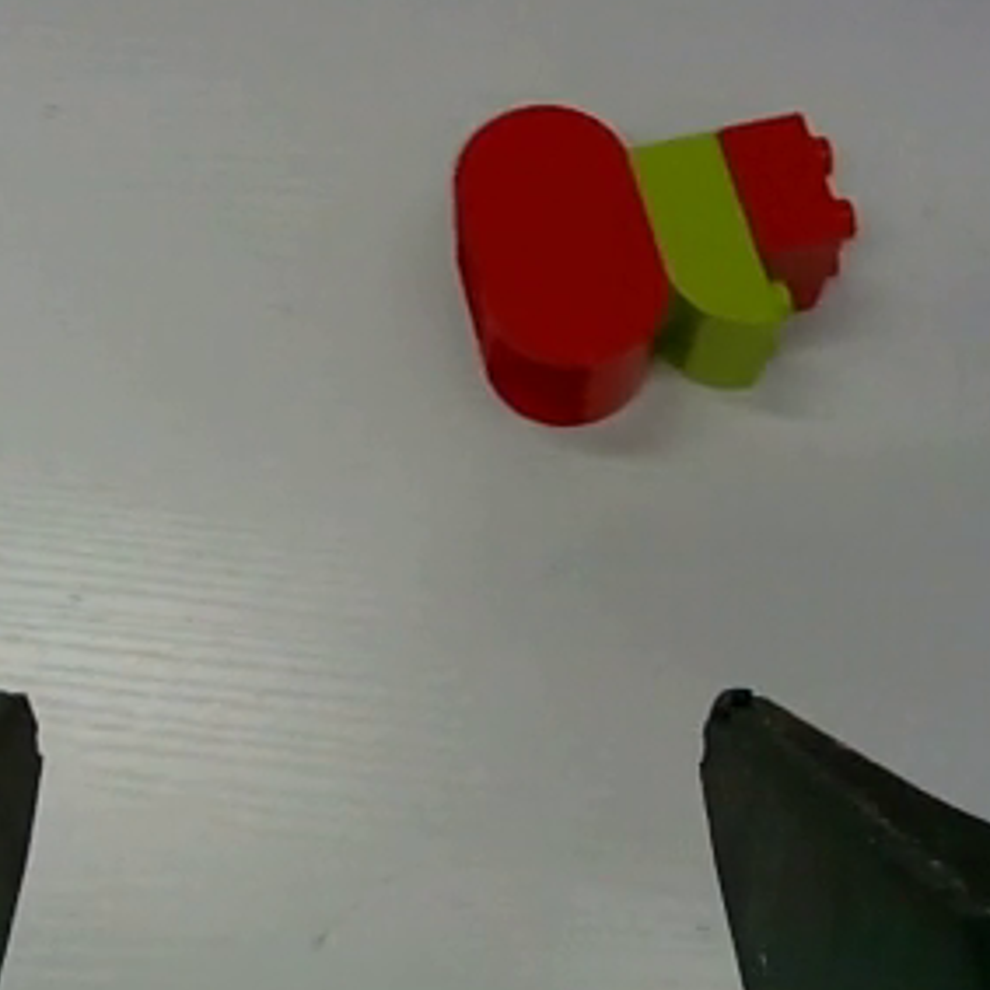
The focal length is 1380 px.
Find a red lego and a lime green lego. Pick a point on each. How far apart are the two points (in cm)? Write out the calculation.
Red lego: at (781, 162), depth ~ 28.7 cm
Lime green lego: at (729, 309), depth ~ 27.7 cm
Offset in the image plane ~ 3.5 cm
Depth offset = 28.7 - 27.7 = 1.0 cm
Distance = sqrt(offset in the image plane**2 + depth offset**2) = sqrt(3.5**2 + 1.0**2) = 3.6 cm
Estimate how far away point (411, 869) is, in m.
0.274
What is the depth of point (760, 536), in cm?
29.1
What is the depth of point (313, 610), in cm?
29.4
